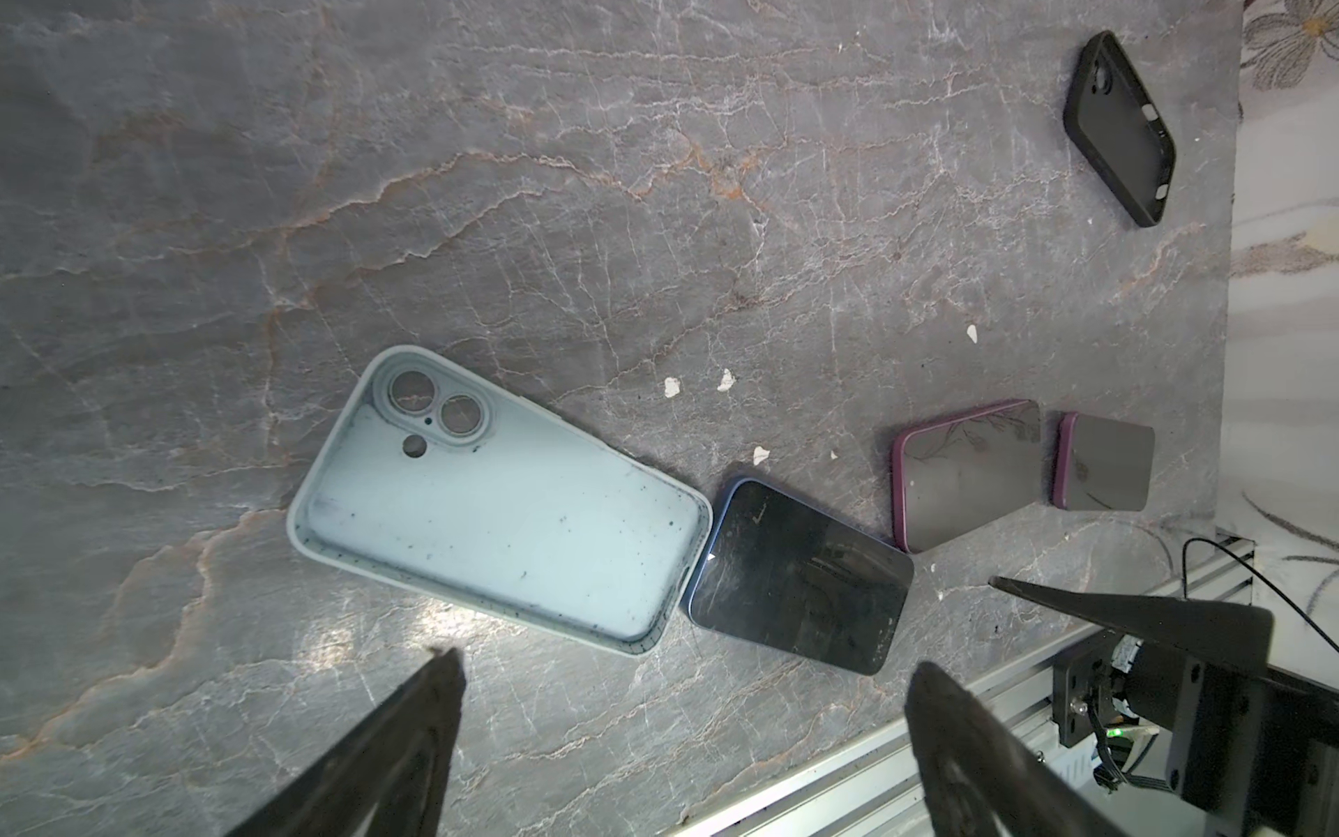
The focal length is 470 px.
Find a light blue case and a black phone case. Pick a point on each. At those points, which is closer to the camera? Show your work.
Light blue case: pixel (504, 515), depth ≈ 18.8 cm
Black phone case: pixel (1113, 120), depth ≈ 35.8 cm
Depths: 18.8 < 35.8
Closer to the camera: light blue case
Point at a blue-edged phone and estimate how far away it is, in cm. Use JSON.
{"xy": [797, 585], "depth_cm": 24.7}
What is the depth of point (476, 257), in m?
0.18
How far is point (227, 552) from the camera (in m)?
0.15
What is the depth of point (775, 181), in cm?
23.6
